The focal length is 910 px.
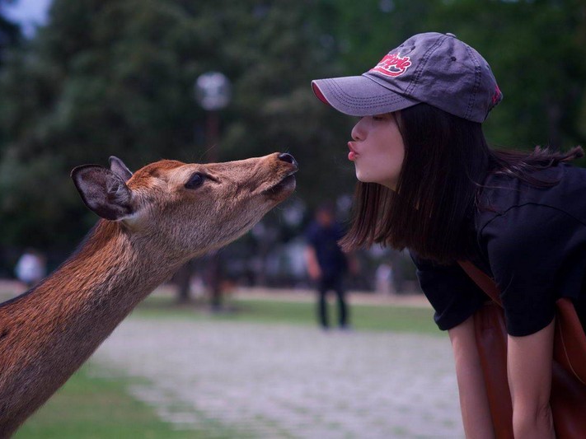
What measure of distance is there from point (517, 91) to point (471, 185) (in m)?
33.4

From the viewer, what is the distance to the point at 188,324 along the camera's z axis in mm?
20961

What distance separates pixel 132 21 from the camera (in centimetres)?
3379

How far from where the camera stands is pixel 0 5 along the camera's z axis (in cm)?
5054

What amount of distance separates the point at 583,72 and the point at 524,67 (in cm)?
260

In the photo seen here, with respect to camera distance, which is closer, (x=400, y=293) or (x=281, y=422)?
(x=281, y=422)

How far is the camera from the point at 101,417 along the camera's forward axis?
26.1ft

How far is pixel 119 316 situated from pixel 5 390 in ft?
1.85

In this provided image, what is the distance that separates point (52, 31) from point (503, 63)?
17.3 m

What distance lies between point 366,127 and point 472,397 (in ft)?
3.60

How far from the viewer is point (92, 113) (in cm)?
3263

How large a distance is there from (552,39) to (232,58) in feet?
40.3

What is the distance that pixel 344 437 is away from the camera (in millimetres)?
7197

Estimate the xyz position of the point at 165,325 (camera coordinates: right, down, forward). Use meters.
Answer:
(-2.81, 2.33, 20.02)

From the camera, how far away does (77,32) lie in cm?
3544

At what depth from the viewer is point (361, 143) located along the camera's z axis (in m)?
3.33

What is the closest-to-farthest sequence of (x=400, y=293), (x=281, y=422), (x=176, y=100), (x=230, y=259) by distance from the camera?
(x=281, y=422) < (x=176, y=100) < (x=400, y=293) < (x=230, y=259)

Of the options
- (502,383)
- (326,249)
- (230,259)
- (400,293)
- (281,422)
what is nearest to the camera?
(502,383)

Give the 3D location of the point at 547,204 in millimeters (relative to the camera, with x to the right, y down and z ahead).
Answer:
(787, -46, 2823)

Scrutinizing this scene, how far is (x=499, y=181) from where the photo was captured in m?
3.06

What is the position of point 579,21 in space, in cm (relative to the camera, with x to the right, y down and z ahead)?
(1096, -759, 3488)

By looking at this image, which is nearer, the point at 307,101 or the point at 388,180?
the point at 388,180

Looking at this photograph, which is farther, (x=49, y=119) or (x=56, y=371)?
(x=49, y=119)
